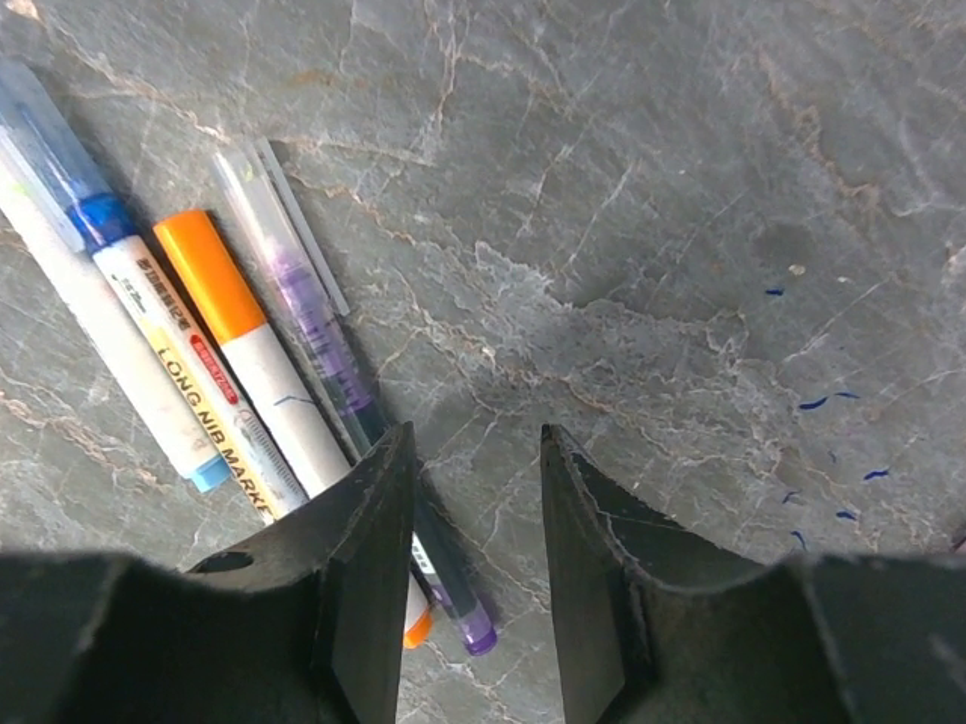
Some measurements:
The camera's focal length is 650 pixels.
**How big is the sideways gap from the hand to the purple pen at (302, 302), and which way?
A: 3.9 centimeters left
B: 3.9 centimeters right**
A

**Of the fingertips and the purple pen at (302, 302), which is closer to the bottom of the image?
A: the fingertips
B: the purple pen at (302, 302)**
A

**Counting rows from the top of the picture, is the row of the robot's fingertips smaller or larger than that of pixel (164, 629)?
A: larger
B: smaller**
B

